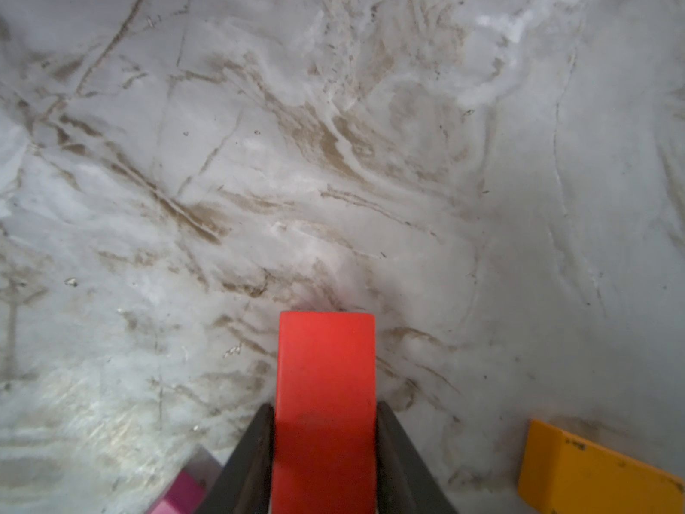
If the orange block @ [596, 471] stays put and the blurred magenta block @ [181, 494] is nudged sideways toward it, is the blurred magenta block @ [181, 494] nudged left or right?
right
In image terms, which way, left or right, should the gripper shift to go from the blurred magenta block @ [181, 494] over to the orange block @ [596, 471]?
right
